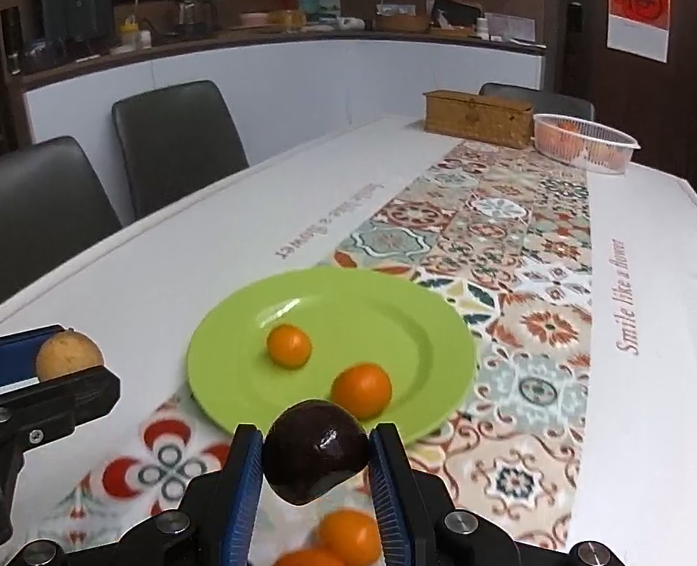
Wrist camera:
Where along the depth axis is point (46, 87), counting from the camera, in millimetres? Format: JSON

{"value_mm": 798}

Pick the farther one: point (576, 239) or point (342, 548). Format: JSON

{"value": "point (576, 239)"}

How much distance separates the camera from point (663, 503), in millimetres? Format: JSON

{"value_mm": 225}

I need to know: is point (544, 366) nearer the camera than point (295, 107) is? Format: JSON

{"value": true}

